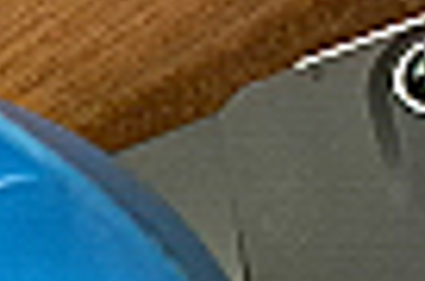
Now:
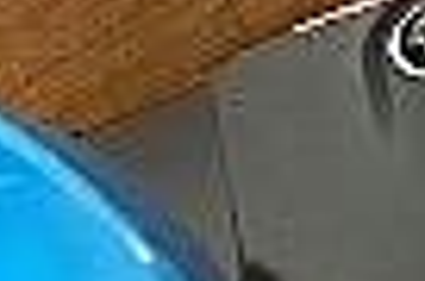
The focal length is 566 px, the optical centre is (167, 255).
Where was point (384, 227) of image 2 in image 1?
[392, 260]
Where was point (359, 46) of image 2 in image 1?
[364, 83]
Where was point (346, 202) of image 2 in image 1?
[354, 235]
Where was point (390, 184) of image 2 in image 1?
[397, 217]
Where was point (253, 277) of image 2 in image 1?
out of view
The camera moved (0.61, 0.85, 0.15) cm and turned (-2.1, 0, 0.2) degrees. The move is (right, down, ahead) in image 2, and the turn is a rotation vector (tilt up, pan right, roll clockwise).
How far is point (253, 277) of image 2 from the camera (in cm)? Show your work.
Match in image 1: out of view, so can't triangulate
Depth ≈ 46.3 cm
